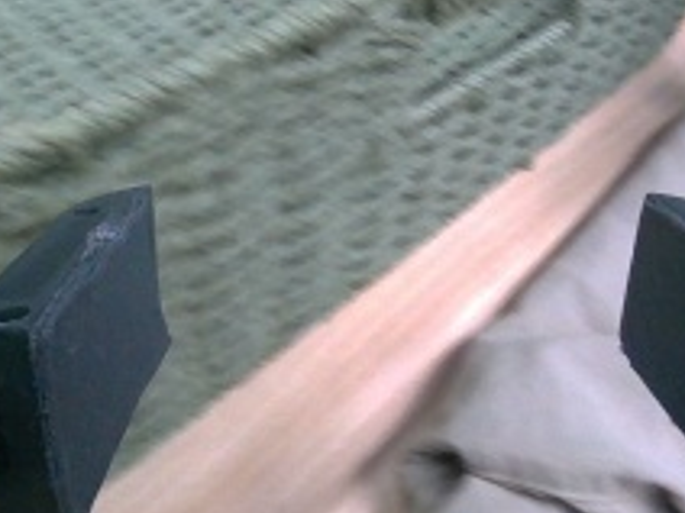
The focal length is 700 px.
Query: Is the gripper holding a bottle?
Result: No, there is no bottle between its fingers.
Query: Estimate the camera's range to the cloth near <547, 472>. Give it in metres. No need to be exact. Format: JSON
Result: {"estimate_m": 0.17}
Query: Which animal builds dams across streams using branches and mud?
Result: Beavers build dams out of branches and mud.
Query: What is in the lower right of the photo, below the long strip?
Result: It looks like a piece of pale, wrinkled fabric.
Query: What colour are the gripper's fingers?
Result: Dark grey or black
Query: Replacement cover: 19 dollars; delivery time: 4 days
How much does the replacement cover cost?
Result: 19 dollars
